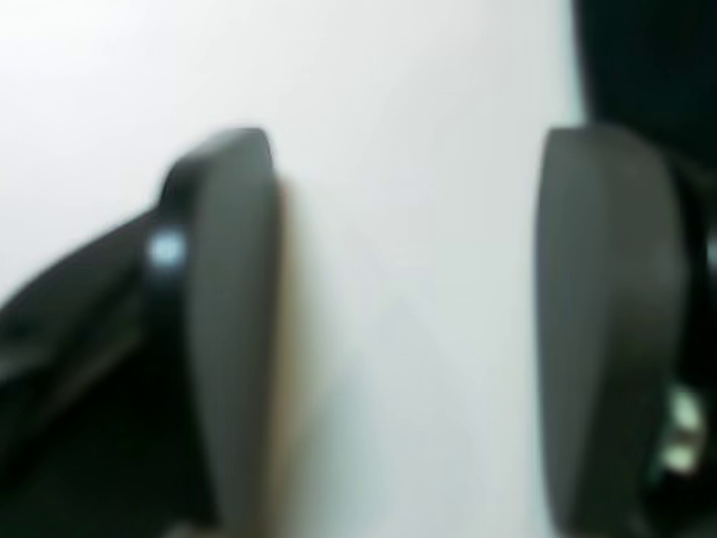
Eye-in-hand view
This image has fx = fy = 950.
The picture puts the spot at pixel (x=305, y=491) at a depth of 5 inches.
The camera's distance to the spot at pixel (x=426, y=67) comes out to 5 inches.
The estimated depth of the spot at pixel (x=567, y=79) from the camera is 5 inches.
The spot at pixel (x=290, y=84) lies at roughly 5 inches from the camera.
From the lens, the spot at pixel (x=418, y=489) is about 5 inches away.
